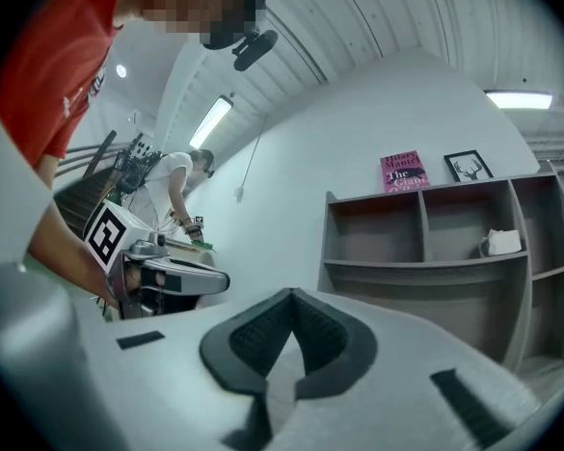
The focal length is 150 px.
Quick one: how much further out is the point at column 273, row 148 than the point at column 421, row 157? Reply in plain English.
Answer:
by 88.0 cm
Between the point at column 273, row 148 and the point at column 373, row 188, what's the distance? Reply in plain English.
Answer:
Just about 106.6 cm.
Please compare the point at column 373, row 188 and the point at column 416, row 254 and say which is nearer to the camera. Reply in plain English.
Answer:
The point at column 416, row 254 is nearer.
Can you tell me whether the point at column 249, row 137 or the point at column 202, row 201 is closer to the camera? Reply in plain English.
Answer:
The point at column 249, row 137 is the nearer one.
